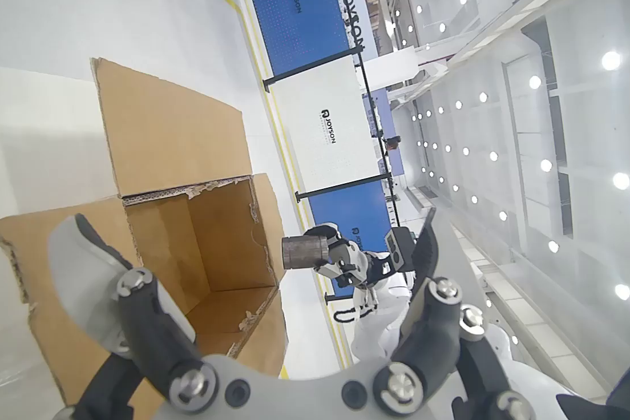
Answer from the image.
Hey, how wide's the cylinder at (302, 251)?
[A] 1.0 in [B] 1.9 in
[B]
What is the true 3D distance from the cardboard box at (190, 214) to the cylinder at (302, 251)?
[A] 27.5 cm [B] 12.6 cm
[A]
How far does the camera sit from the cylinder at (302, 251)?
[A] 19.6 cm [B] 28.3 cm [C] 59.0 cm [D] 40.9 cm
[D]
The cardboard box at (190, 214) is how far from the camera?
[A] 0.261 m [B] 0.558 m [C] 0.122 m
[B]
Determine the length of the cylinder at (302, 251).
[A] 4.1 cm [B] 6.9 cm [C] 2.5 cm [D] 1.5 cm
[B]
